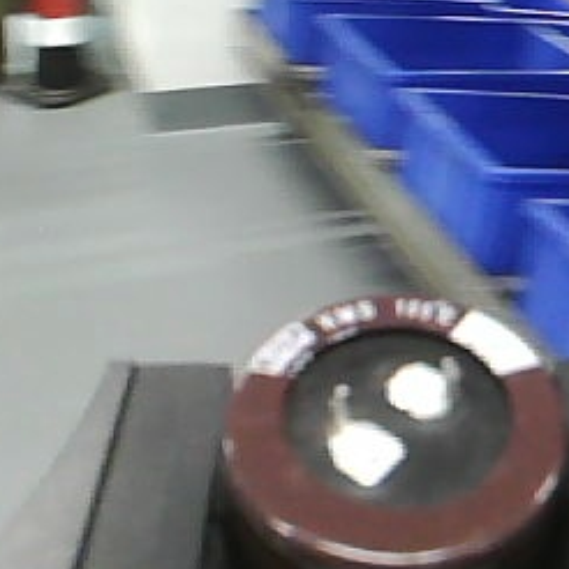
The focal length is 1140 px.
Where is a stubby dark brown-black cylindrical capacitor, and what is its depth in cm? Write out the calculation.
Pixel: (394, 424)
Edge pixels: (237, 511), (549, 511)
Apparent size = 549 - 237 = 312 px
True size: about 2.7 cm
Distance = focal length * true size / apparent size = 1140 * 2.7 / 312 = 9.9 cm
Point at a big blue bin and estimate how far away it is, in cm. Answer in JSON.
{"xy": [461, 165], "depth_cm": 162.1}
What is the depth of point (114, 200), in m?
2.56
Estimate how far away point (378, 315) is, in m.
0.11
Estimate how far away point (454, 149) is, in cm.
163.8
